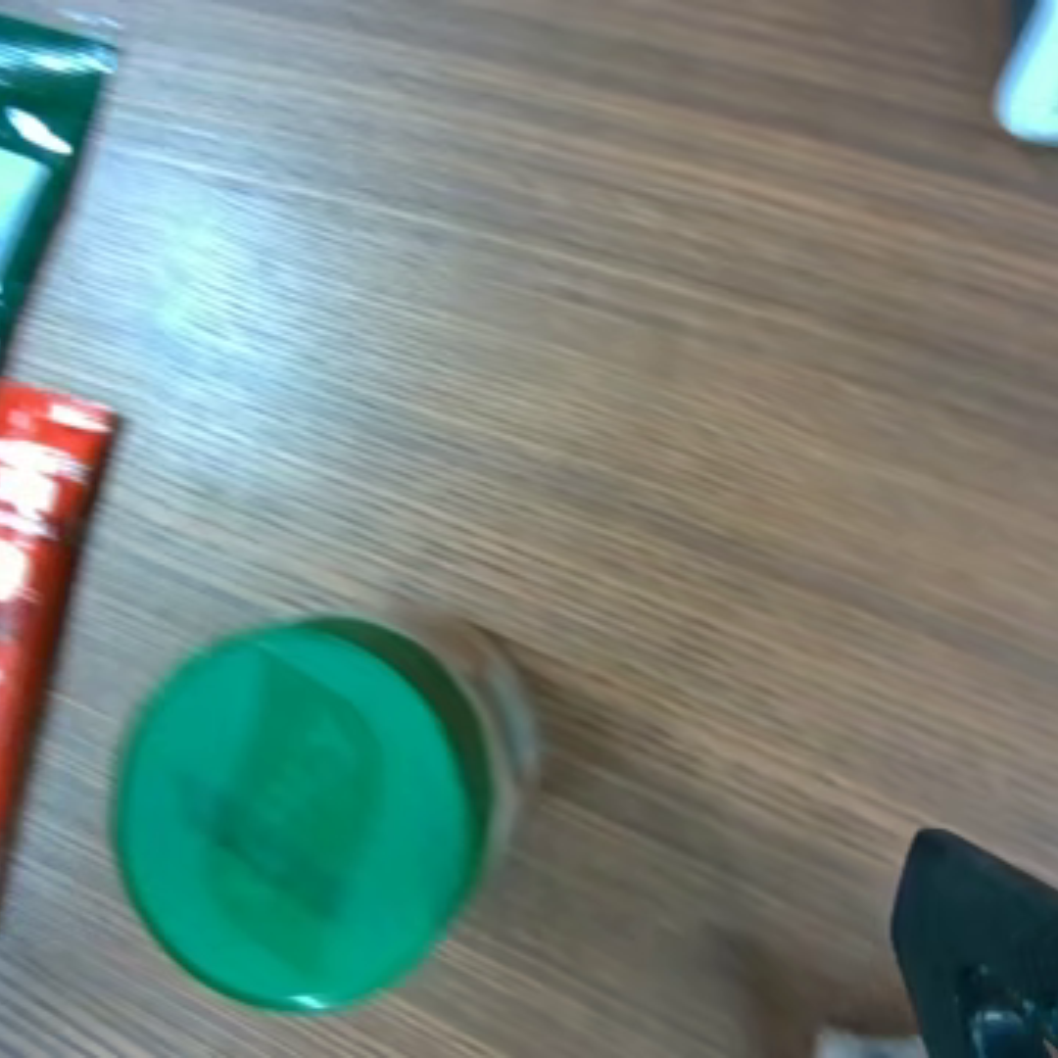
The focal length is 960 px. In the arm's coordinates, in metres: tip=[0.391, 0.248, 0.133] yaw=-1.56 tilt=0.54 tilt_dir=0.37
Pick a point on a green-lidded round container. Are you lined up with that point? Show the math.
Green-lidded round container: pixel (324, 780)
Going straight down, the gripper lands at: (558, 711)
Gap right in the picture ≈ -0.029 m
Gap up in the picture ≈ -0.002 m
Picture right, in the arm's axes = (cos(yaw), sin(yaw)) = (cos(-1.56), sin(-1.56)) = (0.011, -1.000)
Picture up, in the arm's axes = (-sin(yaw), cos(yaw)) = (1.000, 0.011)
Move = gap right × picture right + gap up × picture up = -0.029 × (0.011, -1.000) + (-0.002) × (1.000, 0.011) = (-0.002, 0.029) m
Target = tip + move = (0.391, 0.248) + (-0.002, 0.029) = (0.389, 0.277) m
Distance to move = √((-0.002)² + 0.029²) = 0.029 m
Lined up (within 0.02 m)? 0.029 ≥ 0.02, so no
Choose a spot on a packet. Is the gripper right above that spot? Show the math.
Packet: pixel (45, 436)
Going straight down, the gripper lands at: (558, 711)
Gap right in the picture ≈ -0.138 m
Gap up in the picture ≈ 0.070 m
Picture right, in the arm's axes = (cos(yaw), sin(yaw)) = (cos(-1.56), sin(-1.56)) = (0.011, -1.000)
Picture up, in the arm's axes = (-sin(yaw), cos(yaw)) = (1.000, 0.011)
Move = gap right × picture right + gap up × picture up = -0.138 × (0.011, -1.000) + 0.070 × (1.000, 0.011) = (0.068, 0.139) m
Target = tip + move = (0.391, 0.248) + (0.068, 0.139) = (0.459, 0.387) m
Distance to move = √(0.068² + 0.139²) = 0.155 m
Lined up (within 0.02 m)? 0.155 ≥ 0.02, so no
